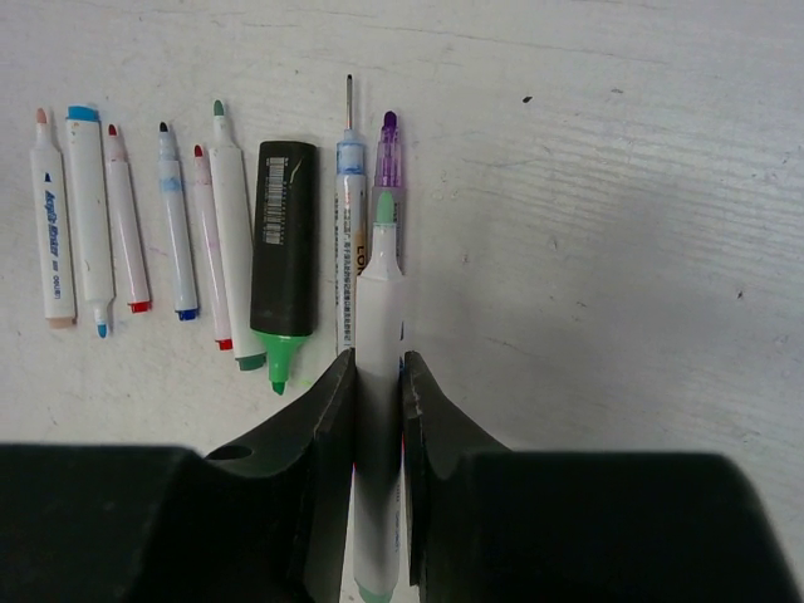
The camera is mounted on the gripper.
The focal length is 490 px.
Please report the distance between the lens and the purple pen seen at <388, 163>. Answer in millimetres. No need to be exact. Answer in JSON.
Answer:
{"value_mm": 174}
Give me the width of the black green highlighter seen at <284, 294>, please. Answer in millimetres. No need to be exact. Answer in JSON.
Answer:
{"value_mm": 25}
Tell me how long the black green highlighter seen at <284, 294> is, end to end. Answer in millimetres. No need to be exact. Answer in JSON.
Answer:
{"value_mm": 99}
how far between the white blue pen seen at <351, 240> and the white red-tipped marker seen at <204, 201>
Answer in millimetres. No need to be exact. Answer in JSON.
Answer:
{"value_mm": 75}
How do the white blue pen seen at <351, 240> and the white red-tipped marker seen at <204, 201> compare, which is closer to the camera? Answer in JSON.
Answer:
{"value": "white blue pen"}
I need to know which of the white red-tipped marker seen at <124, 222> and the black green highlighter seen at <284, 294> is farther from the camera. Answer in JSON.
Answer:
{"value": "white red-tipped marker"}
